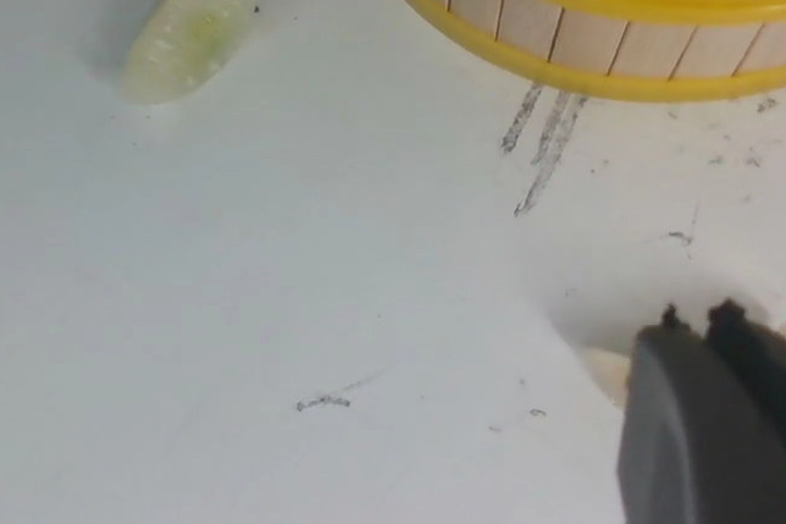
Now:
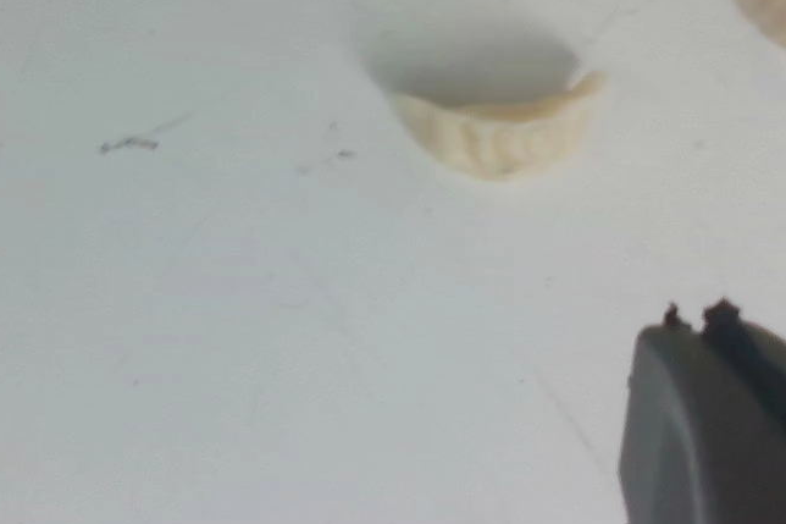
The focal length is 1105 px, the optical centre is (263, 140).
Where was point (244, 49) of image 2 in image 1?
[435, 303]
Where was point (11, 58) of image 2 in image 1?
[213, 311]
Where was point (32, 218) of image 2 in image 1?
[231, 468]
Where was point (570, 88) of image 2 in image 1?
hidden
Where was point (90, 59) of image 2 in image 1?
[288, 312]
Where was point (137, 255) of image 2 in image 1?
[335, 509]
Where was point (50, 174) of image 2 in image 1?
[249, 424]
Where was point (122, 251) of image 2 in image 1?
[320, 504]
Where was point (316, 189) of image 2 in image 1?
[514, 443]
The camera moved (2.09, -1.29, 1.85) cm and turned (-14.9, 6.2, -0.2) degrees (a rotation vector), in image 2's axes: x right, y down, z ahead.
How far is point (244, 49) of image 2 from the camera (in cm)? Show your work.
Match in image 1: (435, 303)
Lens distortion: small
Corrected for the turn = (435, 303) rotated by (14.9, -6.2, 0.2) degrees = (313, 14)
Parallax in x = 313 − 244 = 69 px
Pixels from centre = 313 − 263 = 50 px
Depth = (focal length × move right − pixels from centre × move ahead) ÷ parallax = (1105 × 2.09 − 50 × 1.85) ÷ 69 = (2309.45 − 92.5) ÷ 69 = 2216.95 ÷ 69 = 32.1 cm
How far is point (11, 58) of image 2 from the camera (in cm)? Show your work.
Match in image 1: (213, 311)
Lens distortion: small
Corrected for the turn = (213, 311) rotated by (14.9, -6.2, 0.2) degrees = (92, 21)
Parallax in x = 92 − 11 = 81 px
Pixels from centre = 92 − 263 = -171 px
Depth = (focal length × move right − pixels from centre × move ahead) ÷ parallax = (1105 × 2.09 − (-171) × 1.85) ÷ 81 = (2309.45 − (-316.35)) ÷ 81 = 2625.8 ÷ 81 = 32.4 cm
